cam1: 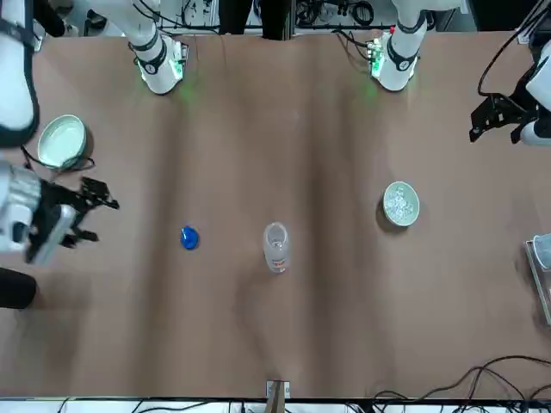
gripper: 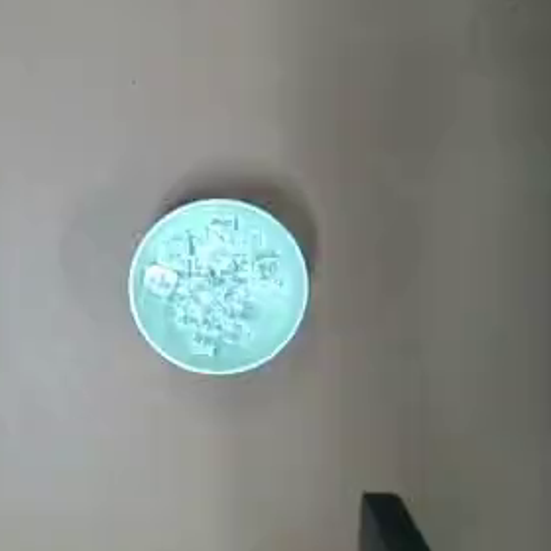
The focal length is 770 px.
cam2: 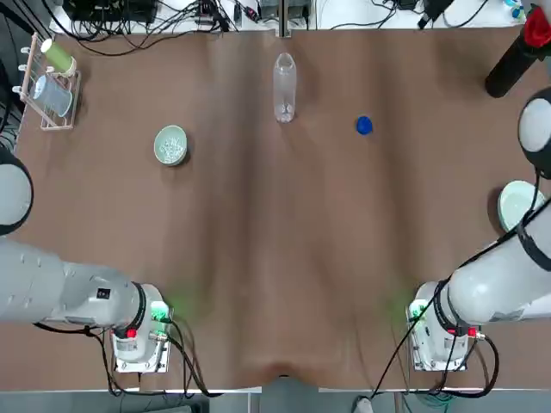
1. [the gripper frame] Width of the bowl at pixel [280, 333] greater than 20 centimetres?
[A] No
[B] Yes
[A]
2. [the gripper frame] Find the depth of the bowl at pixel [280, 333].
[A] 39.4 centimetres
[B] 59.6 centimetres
[B]
